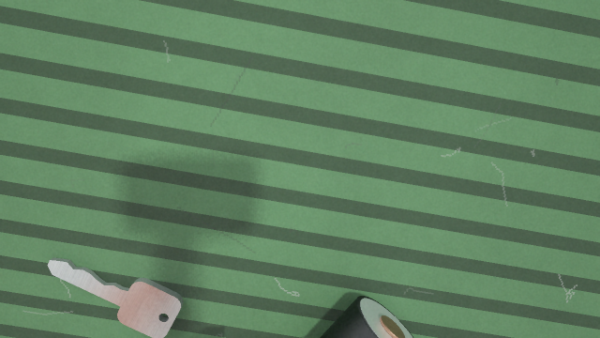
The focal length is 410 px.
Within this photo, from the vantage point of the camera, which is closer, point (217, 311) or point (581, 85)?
point (581, 85)

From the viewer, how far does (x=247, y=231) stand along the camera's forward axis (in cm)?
15.9

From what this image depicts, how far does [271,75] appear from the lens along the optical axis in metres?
0.14

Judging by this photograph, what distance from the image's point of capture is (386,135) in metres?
0.15

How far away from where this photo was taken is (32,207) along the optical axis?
157mm

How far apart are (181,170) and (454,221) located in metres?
0.11

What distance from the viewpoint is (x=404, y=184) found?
154 mm

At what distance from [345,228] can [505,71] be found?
8.1cm

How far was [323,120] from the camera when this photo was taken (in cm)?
14.8

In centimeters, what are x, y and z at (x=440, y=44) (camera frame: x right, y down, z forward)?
(4.9, -4.3, 14.2)

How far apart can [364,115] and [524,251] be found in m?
0.08

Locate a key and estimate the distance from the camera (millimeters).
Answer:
[131, 300], 163 millimeters

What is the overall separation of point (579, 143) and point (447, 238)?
0.06 metres

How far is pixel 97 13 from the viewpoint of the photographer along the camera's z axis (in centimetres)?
14.0

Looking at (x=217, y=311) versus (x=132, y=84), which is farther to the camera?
(x=217, y=311)

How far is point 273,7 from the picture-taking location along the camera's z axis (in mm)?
139

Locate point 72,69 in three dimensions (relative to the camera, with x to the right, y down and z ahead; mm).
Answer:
(-80, -35, 144)
